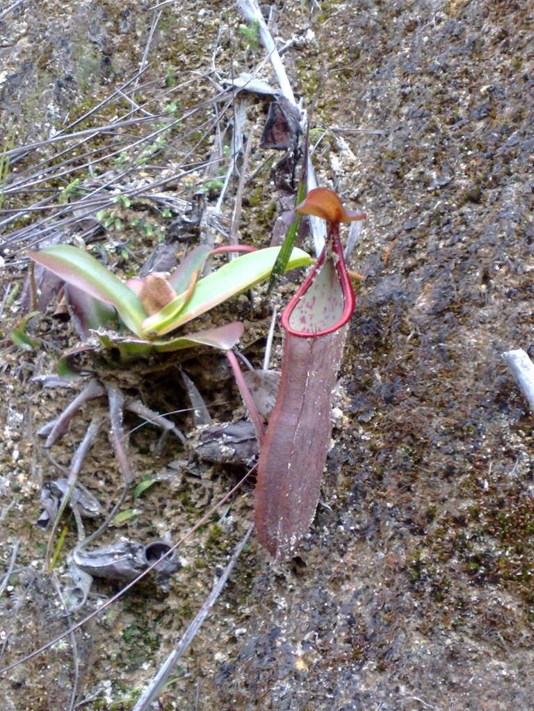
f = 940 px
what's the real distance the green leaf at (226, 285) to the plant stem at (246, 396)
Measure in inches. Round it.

about 2 in

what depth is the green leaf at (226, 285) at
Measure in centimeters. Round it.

about 39 cm

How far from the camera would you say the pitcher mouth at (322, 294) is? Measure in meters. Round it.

about 0.36 m

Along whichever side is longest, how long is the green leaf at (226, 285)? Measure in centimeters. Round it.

about 7 cm

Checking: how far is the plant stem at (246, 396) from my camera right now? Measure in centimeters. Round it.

about 38 cm

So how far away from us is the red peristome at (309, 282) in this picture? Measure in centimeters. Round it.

about 35 cm

